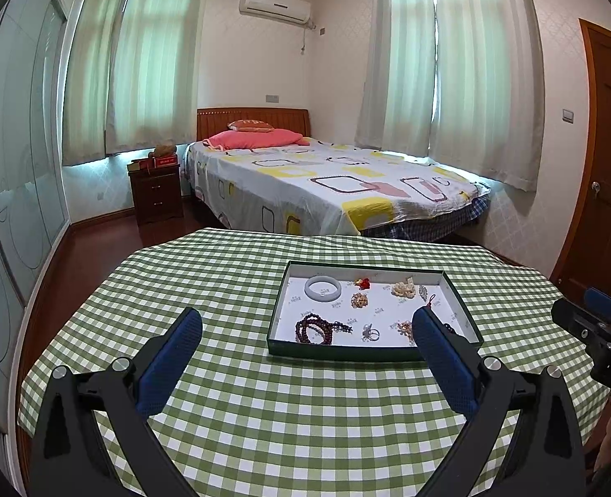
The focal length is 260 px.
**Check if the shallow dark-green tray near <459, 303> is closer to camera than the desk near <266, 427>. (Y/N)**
N

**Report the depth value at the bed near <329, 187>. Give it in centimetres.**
90.2 centimetres

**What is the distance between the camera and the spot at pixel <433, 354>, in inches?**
3.5 inches

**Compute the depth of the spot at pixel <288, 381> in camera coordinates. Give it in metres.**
0.305 metres

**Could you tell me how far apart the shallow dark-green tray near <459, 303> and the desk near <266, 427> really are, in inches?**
15.0 inches

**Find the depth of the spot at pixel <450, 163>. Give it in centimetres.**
161.7 centimetres

